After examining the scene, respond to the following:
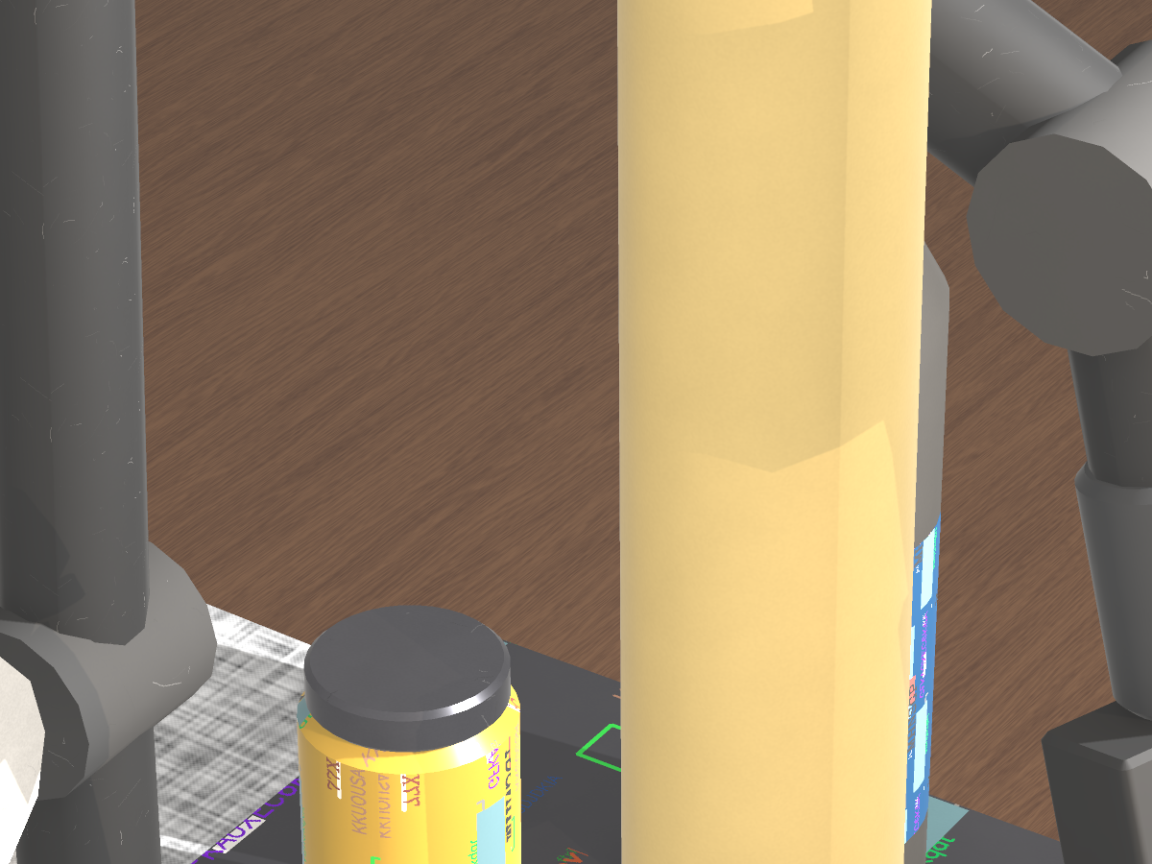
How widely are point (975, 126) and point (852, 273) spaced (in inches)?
12.82

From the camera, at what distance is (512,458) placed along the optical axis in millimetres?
3136

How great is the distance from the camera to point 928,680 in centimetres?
154.1

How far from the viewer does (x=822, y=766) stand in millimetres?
911

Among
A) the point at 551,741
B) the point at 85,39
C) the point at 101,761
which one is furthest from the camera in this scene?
the point at 551,741

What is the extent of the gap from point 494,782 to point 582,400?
1.703 meters

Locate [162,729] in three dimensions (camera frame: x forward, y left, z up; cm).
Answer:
(168.9, 14.7, -10.6)

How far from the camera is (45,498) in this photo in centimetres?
139.7

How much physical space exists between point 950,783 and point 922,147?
1974 millimetres

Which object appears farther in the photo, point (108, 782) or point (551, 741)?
point (551, 741)

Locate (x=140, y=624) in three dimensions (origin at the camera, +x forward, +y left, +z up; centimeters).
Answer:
(143.6, 13.2, -5.8)

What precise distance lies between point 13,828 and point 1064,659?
1.623 meters

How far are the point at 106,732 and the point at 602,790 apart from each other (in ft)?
0.913

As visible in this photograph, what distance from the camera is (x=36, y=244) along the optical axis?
1351mm

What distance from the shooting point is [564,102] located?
3.581m

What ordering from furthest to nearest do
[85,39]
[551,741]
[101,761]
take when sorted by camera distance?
[551,741] > [101,761] > [85,39]

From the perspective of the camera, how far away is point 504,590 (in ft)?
9.832

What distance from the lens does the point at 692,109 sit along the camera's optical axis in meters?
0.842

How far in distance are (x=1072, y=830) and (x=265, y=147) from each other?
2.341 metres

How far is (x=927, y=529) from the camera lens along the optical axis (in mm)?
1505

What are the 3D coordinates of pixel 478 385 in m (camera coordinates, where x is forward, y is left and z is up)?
(3.218, 0.066, 0.032)

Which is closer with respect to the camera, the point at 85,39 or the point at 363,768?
the point at 85,39
